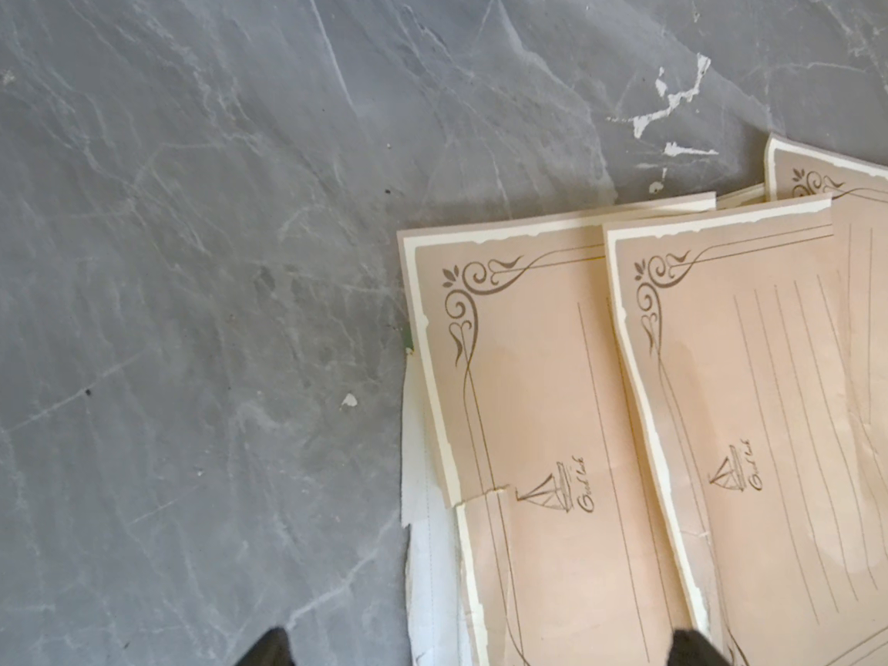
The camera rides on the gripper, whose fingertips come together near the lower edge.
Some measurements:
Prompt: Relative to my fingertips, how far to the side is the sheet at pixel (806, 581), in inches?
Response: 5.1in to the right or so.

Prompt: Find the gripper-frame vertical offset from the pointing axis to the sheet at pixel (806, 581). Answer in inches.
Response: Move the gripper 2.9in down.

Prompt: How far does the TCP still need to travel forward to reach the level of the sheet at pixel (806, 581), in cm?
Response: Still 8.2cm.

